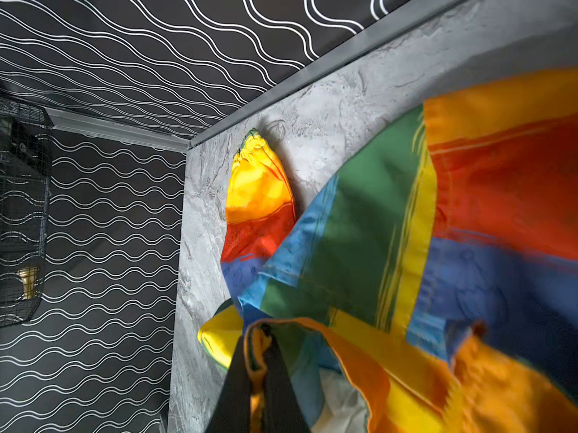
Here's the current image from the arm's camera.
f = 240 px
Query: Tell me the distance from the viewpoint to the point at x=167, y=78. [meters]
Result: I'd say 0.356 m.
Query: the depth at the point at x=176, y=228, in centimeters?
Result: It's about 66.9 cm away.
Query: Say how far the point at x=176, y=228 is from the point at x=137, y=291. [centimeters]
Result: Around 18.5 cm.
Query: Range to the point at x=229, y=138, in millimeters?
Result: It's 414 mm away.
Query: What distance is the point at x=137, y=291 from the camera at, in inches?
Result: Its depth is about 23.9 in.
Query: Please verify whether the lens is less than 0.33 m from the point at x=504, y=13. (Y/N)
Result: Y
